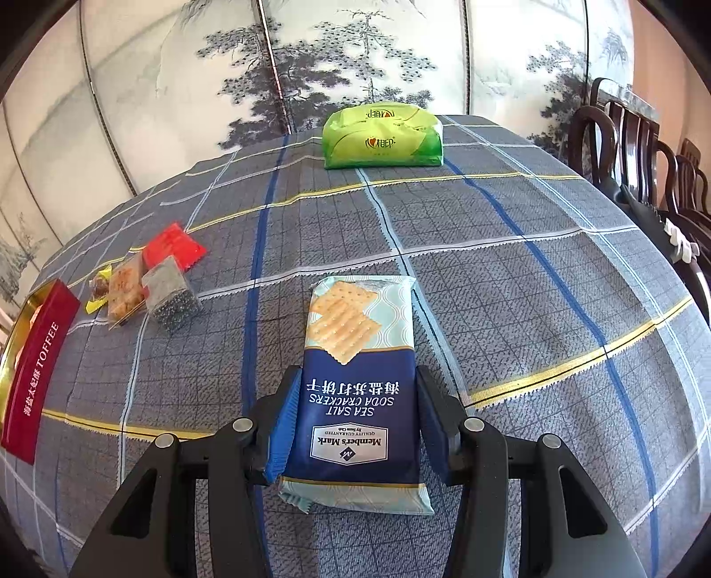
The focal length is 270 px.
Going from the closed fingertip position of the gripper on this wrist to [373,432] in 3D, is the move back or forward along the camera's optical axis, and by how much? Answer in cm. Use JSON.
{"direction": "back", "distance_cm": 3.4}

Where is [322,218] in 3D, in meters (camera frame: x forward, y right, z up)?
(0.223, -0.029, 0.070)

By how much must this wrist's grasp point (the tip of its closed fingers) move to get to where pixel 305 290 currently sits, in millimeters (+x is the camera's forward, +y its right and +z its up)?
(43, -34, 43)

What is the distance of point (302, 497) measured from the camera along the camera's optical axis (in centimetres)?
8.2

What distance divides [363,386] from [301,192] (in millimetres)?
219

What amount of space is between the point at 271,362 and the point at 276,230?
12.6cm

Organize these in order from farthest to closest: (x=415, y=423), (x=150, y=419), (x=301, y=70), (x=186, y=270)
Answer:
(x=301, y=70)
(x=186, y=270)
(x=150, y=419)
(x=415, y=423)

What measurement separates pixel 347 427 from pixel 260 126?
26.42 inches

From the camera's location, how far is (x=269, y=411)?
0.266ft

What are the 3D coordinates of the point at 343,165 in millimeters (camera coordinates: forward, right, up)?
(284, -16, 154)

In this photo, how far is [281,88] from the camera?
0.460 m

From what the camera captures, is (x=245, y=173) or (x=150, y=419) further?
(x=245, y=173)

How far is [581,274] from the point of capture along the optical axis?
6.00 inches

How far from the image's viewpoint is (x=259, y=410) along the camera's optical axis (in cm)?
8.1

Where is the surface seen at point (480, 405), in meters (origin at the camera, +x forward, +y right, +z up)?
(0.113, 0.058, -0.049)

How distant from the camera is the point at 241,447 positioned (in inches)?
2.49

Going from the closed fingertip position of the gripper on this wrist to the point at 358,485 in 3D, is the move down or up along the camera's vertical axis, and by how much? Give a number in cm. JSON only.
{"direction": "down", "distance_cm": 3.1}

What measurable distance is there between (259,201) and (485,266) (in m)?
0.230

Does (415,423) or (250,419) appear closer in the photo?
(250,419)

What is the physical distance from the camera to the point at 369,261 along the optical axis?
18.3 cm

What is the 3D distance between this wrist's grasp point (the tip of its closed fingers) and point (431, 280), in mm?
76

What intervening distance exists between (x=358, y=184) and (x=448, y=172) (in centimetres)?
10.0

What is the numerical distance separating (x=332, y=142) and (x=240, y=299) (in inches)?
7.90

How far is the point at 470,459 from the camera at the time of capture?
0.202 feet

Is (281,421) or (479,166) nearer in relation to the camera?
(281,421)

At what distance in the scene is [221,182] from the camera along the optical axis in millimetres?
335

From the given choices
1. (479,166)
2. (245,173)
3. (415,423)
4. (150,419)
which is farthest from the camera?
(245,173)
